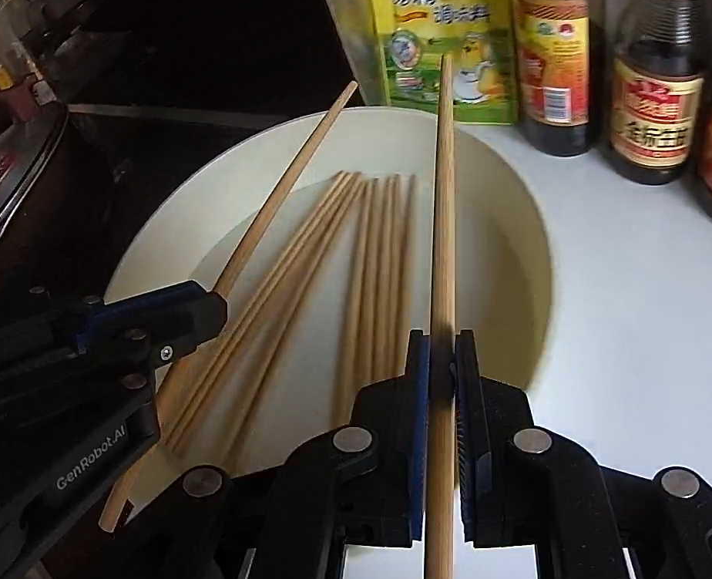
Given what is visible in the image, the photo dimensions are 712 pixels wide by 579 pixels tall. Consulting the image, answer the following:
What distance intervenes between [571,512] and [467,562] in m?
0.19

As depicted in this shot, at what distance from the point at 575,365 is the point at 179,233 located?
0.955 feet

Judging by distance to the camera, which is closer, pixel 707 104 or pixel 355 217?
pixel 707 104

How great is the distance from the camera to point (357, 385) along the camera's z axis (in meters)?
0.26

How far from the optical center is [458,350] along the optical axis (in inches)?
4.43

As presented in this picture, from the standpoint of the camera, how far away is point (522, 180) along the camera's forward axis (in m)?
0.23

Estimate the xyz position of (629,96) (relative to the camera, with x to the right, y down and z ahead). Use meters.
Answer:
(0.171, -0.121, 0.245)

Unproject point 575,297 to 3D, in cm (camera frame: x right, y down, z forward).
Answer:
(13.5, 0.7, 27.3)

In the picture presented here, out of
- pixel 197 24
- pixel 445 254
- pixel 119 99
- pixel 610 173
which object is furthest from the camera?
pixel 119 99

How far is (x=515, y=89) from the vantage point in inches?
13.62

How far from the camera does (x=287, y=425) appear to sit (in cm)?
26.8

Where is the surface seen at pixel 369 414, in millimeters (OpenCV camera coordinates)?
(2, 25, 94)

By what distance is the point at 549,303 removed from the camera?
0.20 metres

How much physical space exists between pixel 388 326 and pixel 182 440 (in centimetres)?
15.3

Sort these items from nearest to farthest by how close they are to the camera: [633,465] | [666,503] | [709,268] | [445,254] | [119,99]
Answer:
[666,503] < [445,254] < [633,465] < [709,268] < [119,99]

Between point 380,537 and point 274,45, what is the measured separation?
410mm

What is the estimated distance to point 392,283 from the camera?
290 millimetres

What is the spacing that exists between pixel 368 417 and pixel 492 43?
333 millimetres

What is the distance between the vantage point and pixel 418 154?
1.036 feet

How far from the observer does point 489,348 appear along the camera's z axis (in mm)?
252

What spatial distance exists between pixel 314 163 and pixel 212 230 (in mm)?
97

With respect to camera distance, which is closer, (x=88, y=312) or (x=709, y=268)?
(x=88, y=312)

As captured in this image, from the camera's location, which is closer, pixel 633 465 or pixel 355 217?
pixel 633 465
